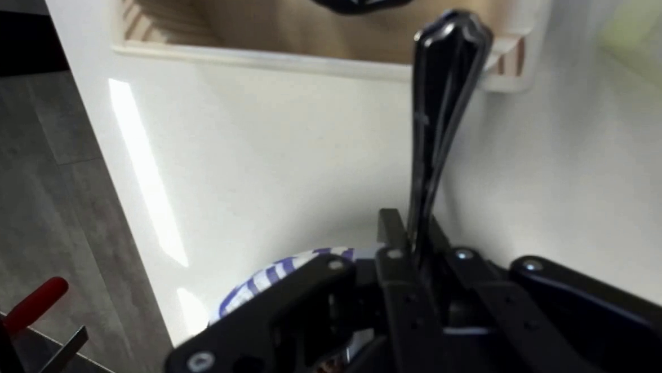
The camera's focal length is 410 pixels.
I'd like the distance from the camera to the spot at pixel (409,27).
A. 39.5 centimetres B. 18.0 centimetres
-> B.
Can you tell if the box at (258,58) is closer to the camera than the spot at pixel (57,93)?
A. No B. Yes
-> B.
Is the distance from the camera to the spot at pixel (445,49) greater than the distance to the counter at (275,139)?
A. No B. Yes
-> A.
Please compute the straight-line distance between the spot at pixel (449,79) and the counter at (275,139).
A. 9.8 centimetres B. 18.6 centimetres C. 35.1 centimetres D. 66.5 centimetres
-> A.
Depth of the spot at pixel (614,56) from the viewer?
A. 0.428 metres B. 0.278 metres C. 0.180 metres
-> C.
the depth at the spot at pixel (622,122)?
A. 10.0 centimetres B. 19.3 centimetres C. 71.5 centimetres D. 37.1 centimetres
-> B.
